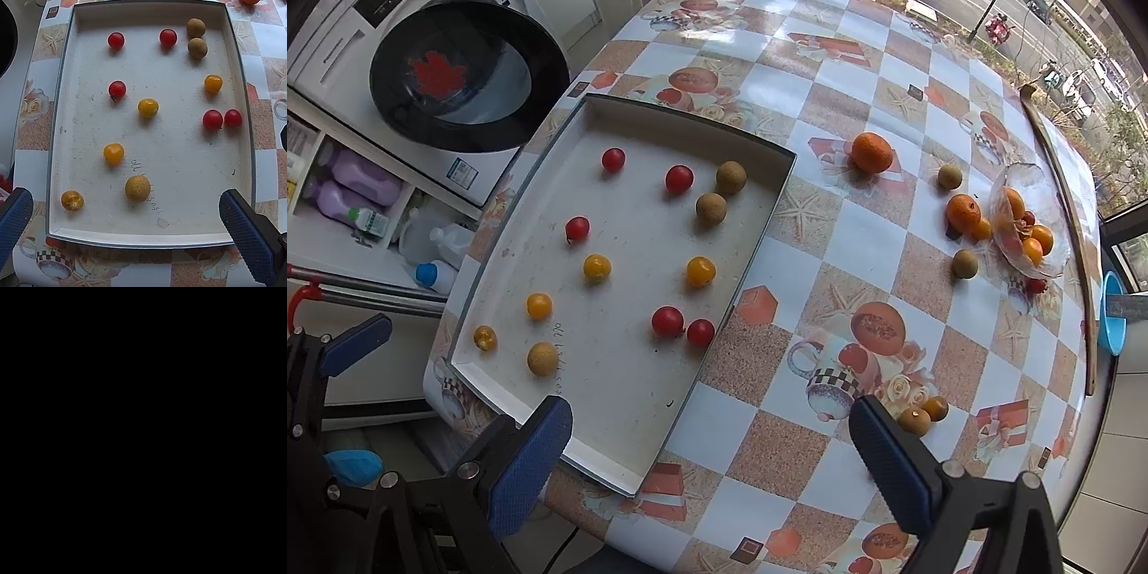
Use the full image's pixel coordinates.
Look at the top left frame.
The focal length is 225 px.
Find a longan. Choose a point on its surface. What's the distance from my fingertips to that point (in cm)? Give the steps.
Where the fingertips would meet: at (124, 183), depth ≈ 13.1 cm
Longan: at (137, 188), depth ≈ 20.9 cm
Forward = object depth - fingertip depth = 20.9 - 13.1 = 7.8 cm
Right of the fingertips ≈ 1.2 cm
Down from the fingertips ≈ 2.5 cm
Total distance = √(forward² + right² + down²) = √(7.8² + 1.2² + 2.5²) = 8.3 cm
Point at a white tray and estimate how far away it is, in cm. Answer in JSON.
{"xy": [243, 95], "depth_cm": 22.1}
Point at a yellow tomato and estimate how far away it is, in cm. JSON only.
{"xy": [72, 200], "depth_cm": 22.0}
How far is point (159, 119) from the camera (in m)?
0.249
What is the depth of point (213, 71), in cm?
25.8
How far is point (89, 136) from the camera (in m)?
0.254
